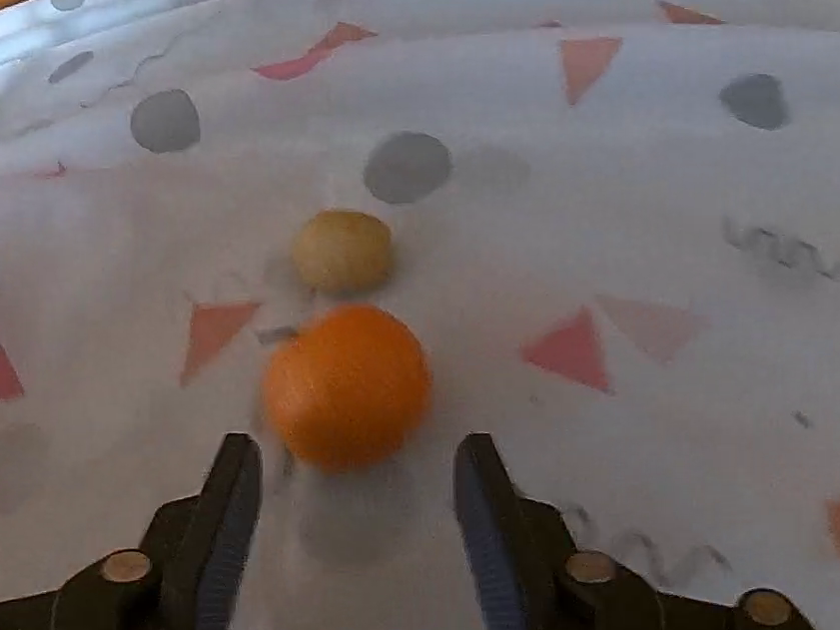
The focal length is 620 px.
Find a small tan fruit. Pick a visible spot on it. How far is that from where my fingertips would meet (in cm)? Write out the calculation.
Where the fingertips would meet: pixel (360, 453), depth ≈ 12.9 cm
Small tan fruit: pixel (343, 251), depth ≈ 16.7 cm
Forward = object depth - fingertip depth = 16.7 - 12.9 = 3.8 cm
Right of the fingertips ≈ -0.4 cm
Down from the fingertips ≈ -4.5 cm
Distance = sqrt(forward^2 + right^2 + down^2) = sqrt(3.8^2 + (-0.4)^2 + (-4.5)^2) = 5.9 cm
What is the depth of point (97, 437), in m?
0.160
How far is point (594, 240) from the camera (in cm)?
17.3
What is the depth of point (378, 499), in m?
0.139
